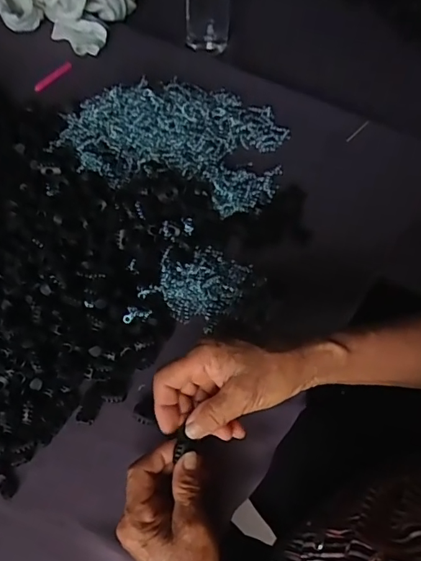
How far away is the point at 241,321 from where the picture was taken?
48.1cm

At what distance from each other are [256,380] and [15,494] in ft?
0.717

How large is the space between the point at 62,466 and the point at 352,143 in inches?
19.57

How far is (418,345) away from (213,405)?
0.162 metres

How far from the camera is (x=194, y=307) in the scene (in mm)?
479

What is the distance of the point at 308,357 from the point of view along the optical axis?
34.2cm

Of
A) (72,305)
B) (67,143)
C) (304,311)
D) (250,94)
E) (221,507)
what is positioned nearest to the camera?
(221,507)

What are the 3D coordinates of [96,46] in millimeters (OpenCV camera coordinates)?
(-157, -308, 715)

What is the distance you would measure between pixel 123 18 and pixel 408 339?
0.644 m

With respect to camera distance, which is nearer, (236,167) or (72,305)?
(72,305)

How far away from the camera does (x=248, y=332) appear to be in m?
0.478

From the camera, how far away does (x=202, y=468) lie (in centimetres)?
35.8

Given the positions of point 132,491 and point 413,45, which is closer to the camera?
point 132,491

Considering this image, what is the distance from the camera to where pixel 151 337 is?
0.453 metres

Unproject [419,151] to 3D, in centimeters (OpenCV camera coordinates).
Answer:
(25.0, -15.0, 64.7)

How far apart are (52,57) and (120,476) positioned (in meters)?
0.588

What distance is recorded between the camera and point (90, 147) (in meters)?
0.582

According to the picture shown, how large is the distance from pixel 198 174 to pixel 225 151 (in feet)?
0.203

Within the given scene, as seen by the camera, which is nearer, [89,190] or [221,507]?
[221,507]

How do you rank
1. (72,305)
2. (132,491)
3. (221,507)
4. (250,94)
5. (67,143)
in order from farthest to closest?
1. (250,94)
2. (67,143)
3. (72,305)
4. (221,507)
5. (132,491)

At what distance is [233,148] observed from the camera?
61.9 centimetres

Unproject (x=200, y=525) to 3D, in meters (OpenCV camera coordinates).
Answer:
(-0.006, 0.165, 0.306)

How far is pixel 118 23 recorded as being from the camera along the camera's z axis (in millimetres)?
771
